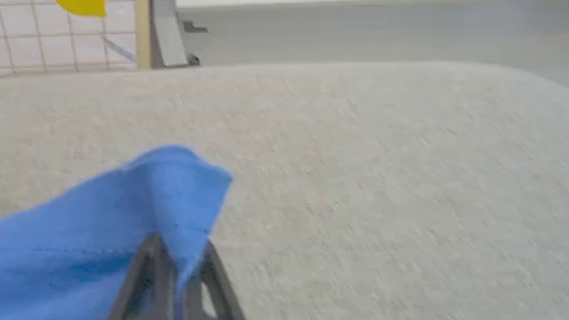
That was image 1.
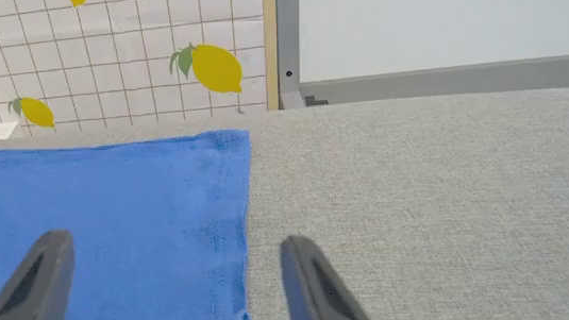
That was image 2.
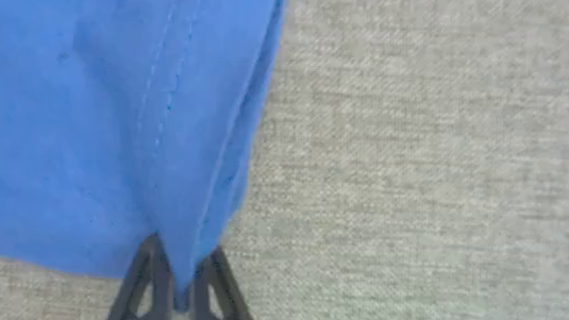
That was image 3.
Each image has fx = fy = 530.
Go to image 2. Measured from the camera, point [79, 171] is 0.35m away.
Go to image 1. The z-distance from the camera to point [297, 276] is 0.21m.
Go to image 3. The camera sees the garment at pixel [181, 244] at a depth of 0.09m.
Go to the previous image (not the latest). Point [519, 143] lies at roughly 0.37m from the camera.
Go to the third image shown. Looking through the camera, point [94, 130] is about 0.10m away.
